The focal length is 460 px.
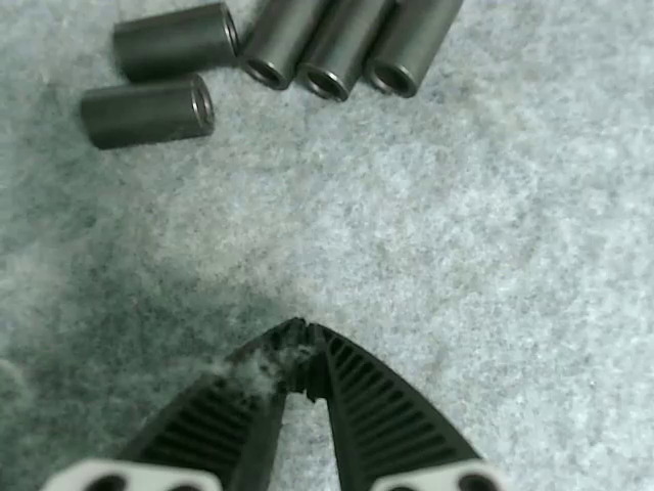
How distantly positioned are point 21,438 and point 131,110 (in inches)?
3.70

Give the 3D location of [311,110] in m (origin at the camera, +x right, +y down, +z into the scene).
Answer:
(-0.008, -0.041, 0.139)

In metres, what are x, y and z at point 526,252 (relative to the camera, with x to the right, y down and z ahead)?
(0.053, 0.002, 0.130)

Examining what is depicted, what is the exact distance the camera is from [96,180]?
0.449 ft

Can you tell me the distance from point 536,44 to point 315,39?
0.221 ft

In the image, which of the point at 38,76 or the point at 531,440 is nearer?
the point at 531,440

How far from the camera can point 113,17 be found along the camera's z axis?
5.75 inches

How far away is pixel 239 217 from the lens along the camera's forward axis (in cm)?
13.4

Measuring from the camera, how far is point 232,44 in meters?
0.137

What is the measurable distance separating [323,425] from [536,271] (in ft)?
0.238

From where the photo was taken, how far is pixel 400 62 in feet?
0.416

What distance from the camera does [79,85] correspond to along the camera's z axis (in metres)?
0.142

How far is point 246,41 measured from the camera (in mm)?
135

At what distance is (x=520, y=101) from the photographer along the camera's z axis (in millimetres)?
137

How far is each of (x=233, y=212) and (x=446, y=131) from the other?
0.067 meters

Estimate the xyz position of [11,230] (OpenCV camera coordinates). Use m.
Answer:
(-0.095, -0.004, 0.134)

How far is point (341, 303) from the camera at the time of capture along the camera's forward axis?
0.129 metres

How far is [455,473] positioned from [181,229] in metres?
0.097

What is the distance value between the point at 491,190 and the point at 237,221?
7.4 cm
